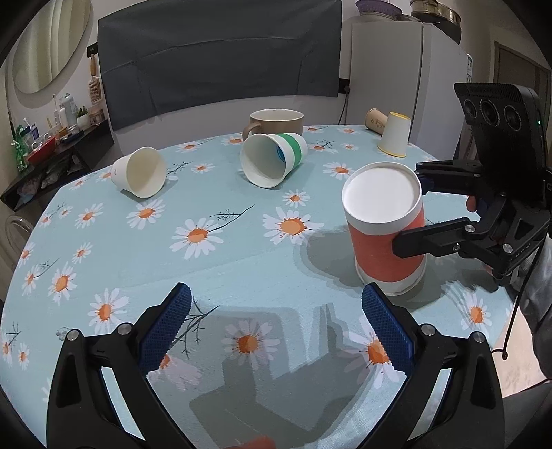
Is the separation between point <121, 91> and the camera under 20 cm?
no
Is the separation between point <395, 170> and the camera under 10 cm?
no
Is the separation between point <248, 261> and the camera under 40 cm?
yes
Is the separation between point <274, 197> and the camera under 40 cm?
yes
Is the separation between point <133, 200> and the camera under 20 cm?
no
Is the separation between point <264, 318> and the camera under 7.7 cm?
no
